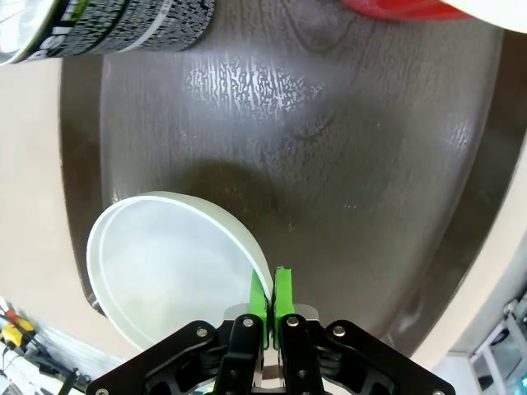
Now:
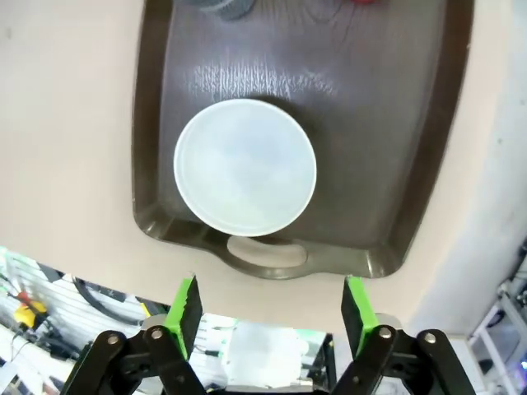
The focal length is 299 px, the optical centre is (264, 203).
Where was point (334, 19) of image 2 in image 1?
[339, 48]
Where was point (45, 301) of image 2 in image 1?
[32, 320]
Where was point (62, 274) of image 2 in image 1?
hidden
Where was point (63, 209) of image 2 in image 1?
[23, 262]
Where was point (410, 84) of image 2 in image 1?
[446, 151]
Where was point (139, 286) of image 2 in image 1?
[108, 346]
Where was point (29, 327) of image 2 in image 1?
[16, 346]
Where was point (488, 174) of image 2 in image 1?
hidden
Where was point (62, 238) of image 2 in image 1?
[27, 288]
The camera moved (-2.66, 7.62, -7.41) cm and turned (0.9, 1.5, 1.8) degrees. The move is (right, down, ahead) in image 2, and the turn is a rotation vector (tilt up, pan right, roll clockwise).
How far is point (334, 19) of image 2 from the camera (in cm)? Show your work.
Match in image 1: (339, 48)
Lens distortion: too large to triangulate
Depth by eye ≈ 21.9 cm
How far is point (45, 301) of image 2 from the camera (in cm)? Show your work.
Match in image 1: (32, 320)
Lens distortion: too large to triangulate
Depth by eye ≈ 65.4 cm
